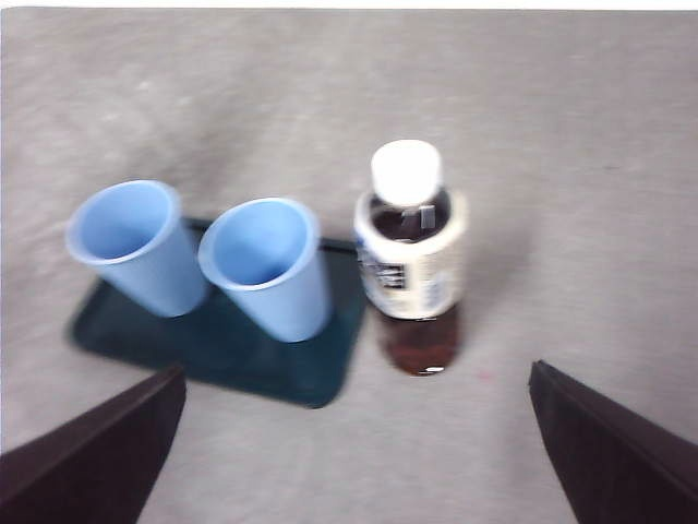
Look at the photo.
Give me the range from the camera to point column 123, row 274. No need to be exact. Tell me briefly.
Approximately 381 millimeters.
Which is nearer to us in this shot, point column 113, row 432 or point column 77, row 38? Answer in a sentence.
Point column 113, row 432 is closest.
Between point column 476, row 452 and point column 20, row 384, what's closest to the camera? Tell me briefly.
point column 476, row 452
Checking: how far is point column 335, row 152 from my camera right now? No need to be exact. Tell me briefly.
555 millimeters or so.
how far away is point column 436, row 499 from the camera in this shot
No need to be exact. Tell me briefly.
Roughly 343 millimeters.
